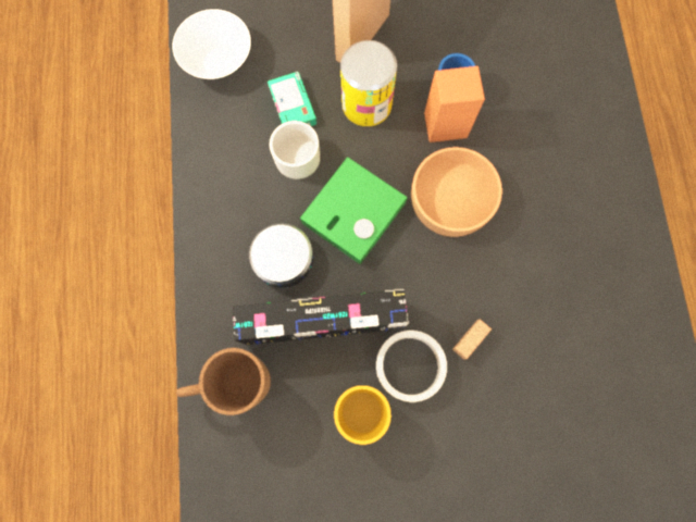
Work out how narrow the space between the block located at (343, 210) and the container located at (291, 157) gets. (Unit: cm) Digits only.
3.3

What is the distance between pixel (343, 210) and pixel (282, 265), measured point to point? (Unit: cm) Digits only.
11.5

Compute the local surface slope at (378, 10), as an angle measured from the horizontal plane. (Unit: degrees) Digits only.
90

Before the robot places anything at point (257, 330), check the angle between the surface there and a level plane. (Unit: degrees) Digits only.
0

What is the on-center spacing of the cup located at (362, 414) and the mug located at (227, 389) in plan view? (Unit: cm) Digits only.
15.9

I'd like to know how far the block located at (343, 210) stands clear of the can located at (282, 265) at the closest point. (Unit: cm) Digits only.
1.4

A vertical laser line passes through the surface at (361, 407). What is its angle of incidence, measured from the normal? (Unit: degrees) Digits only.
0

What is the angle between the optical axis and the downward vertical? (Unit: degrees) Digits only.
13

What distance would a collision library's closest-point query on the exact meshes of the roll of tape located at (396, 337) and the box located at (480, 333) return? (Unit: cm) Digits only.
1.7

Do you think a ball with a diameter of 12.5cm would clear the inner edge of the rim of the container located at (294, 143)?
No

